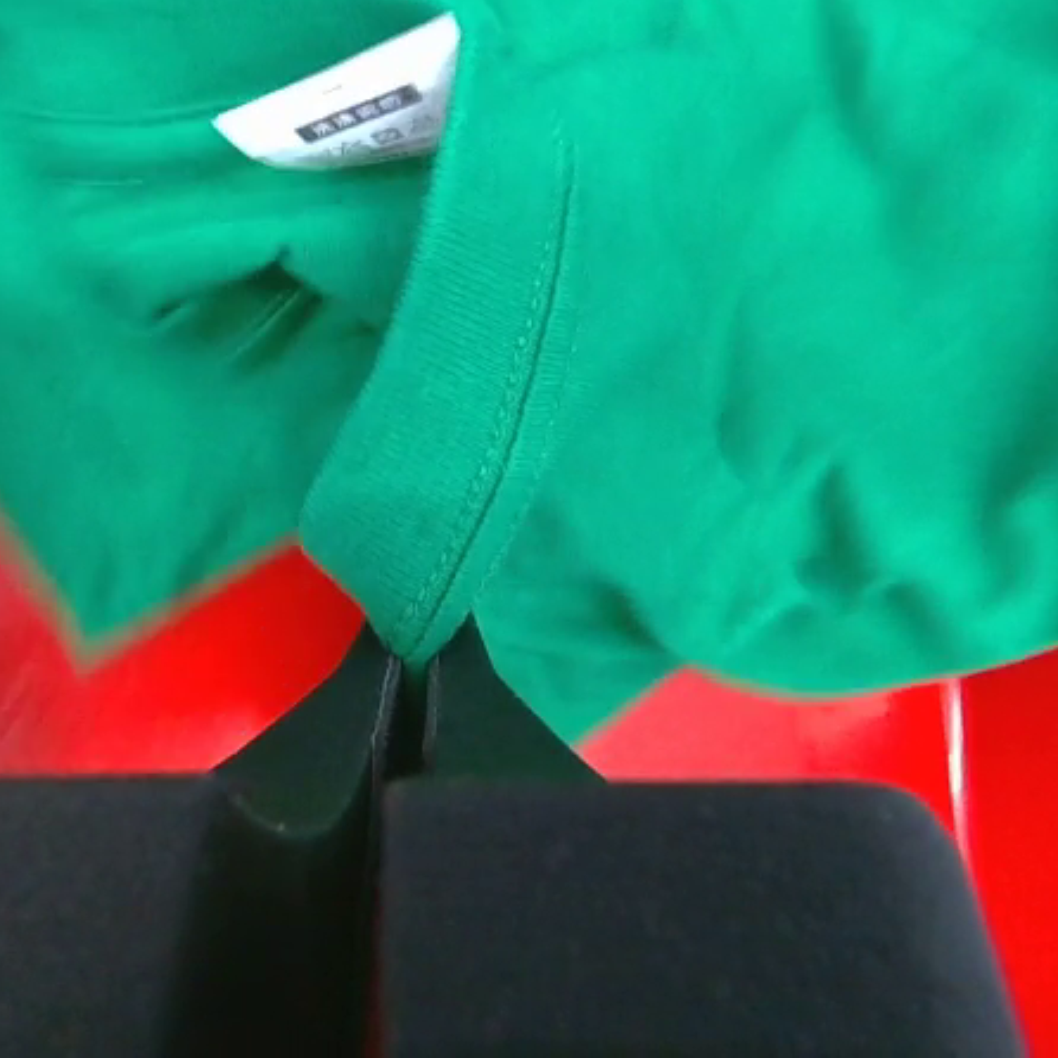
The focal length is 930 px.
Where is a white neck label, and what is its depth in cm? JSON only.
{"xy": [368, 110], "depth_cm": 16.9}
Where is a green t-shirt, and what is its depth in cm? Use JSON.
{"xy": [769, 347], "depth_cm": 21.3}
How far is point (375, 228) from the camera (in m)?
0.176
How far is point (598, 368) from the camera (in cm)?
19.5
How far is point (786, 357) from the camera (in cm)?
21.3
